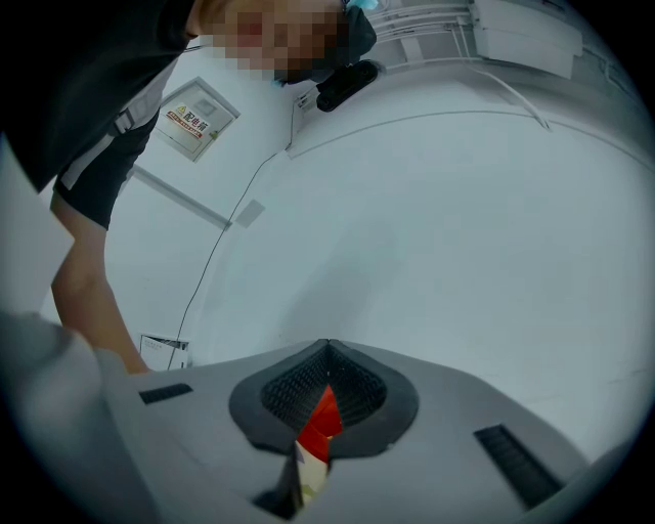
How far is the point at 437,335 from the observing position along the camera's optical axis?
1.028 feet

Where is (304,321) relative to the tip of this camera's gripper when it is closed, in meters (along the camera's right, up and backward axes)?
(-0.080, -0.151, -0.398)

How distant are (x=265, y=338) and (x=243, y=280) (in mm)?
366

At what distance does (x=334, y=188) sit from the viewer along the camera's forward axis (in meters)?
0.664

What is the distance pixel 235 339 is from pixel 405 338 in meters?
0.744

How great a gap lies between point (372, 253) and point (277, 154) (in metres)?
1.118

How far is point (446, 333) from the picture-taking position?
30.4 centimetres

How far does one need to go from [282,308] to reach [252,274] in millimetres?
307

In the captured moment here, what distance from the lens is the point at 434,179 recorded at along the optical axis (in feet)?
1.439

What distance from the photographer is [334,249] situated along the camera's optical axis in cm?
54.9

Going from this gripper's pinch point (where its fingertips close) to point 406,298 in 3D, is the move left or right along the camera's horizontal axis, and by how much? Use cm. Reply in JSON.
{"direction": "right", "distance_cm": 21.2}

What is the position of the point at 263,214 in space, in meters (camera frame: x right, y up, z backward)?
(-0.420, 0.303, -0.914)

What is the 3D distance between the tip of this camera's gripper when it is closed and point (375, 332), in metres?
0.344

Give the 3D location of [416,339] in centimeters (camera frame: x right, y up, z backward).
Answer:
(21.6, -19.4, -33.6)

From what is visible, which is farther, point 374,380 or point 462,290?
point 462,290

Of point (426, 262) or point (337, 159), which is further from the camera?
point (337, 159)

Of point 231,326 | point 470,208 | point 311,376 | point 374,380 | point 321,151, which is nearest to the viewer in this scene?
point 374,380

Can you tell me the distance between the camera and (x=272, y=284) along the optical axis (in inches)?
25.37

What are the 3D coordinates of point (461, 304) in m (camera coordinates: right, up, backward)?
(0.324, -0.105, -0.308)

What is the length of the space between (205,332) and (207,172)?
100.7 centimetres

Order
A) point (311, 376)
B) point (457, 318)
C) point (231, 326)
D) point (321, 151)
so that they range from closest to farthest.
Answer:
point (311, 376)
point (457, 318)
point (231, 326)
point (321, 151)

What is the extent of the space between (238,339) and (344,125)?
4.662ft

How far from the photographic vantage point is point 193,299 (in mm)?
735

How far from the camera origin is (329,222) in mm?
606

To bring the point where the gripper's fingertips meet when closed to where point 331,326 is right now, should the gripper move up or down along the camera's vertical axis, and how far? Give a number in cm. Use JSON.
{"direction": "down", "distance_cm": 14.7}

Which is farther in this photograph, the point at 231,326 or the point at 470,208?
the point at 231,326

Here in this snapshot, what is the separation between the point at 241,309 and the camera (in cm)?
69.8
